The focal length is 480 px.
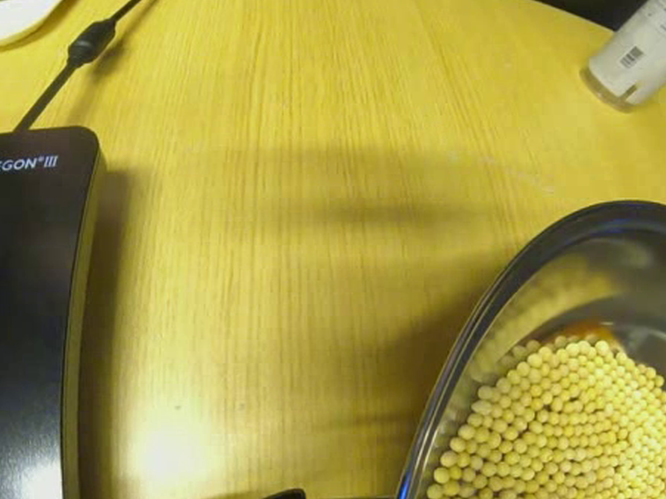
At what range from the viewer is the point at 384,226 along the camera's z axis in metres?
0.226

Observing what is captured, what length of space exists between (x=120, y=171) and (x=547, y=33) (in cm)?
37.2

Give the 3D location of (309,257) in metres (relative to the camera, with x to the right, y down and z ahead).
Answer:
(-0.011, 0.004, 0.211)

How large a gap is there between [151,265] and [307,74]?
0.501 ft

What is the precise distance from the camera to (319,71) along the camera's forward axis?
0.858ft

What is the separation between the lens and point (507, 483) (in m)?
0.148

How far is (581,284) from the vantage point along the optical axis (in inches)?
6.43

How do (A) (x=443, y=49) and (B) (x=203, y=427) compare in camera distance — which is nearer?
(B) (x=203, y=427)

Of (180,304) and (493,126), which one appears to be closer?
(180,304)

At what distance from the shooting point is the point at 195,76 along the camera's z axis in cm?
24.4

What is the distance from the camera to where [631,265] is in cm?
16.2

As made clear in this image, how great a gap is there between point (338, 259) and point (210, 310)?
63 mm

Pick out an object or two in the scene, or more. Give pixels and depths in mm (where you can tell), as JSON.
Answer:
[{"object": "white bottle", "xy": [651, 45]}, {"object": "wooden desk", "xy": [276, 238], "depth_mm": 212}]

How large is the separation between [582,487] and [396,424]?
0.088m

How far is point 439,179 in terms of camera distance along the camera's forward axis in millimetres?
245

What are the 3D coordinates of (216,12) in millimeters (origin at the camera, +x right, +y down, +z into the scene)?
(-73, -186, 274)

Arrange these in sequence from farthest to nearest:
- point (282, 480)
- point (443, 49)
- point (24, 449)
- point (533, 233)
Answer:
point (443, 49)
point (533, 233)
point (282, 480)
point (24, 449)

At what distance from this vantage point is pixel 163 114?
22.9 centimetres
